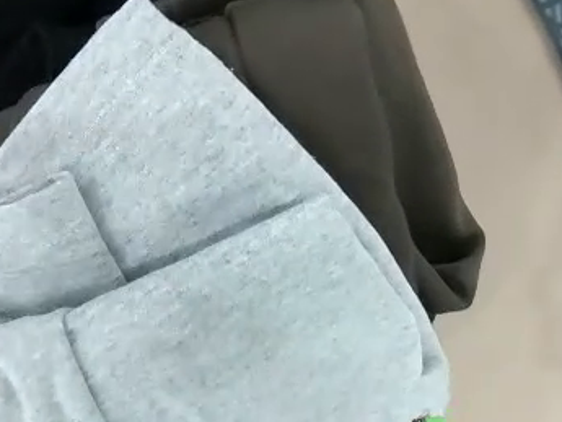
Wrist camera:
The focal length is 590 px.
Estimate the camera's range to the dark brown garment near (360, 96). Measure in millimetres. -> 174 mm
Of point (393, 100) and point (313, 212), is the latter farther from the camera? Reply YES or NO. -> NO
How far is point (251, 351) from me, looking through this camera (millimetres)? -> 179 mm
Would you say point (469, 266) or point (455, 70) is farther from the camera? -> Point (455, 70)
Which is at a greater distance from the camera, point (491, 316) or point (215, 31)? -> Point (491, 316)
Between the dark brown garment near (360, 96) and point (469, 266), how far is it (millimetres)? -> 111 mm
